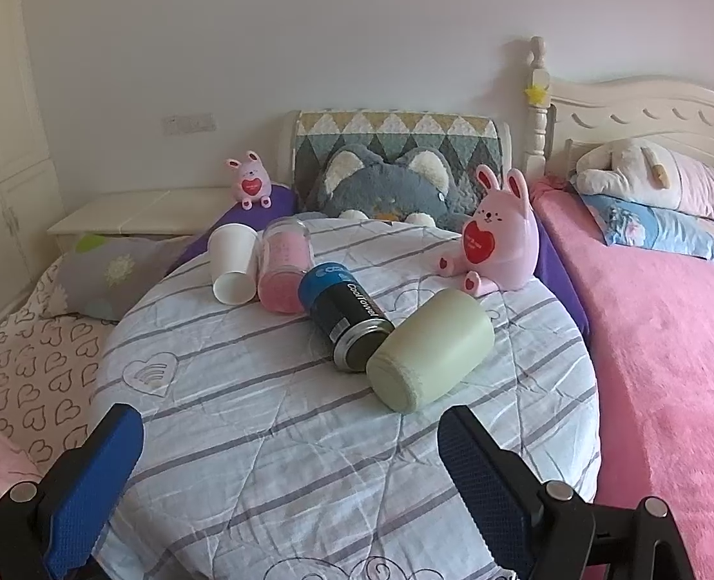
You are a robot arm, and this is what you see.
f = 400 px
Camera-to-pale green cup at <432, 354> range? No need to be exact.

around 32 cm

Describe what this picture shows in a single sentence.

A gripper reaches toward a round surface covered with a striped, quilted cloth, holding a few cups and containers and a pink rabbit figure, in a bedroom with a pink-covered bed on the right.

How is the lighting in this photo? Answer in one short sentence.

The room is lit by soft, fairly even light, and the objects are easy to make out.

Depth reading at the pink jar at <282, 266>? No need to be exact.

around 43 cm

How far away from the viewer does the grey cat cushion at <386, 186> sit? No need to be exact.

around 108 cm

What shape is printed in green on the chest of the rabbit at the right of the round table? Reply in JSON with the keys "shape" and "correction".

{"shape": "heart", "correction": "The heart on the rabbit's chest is red, not green."}

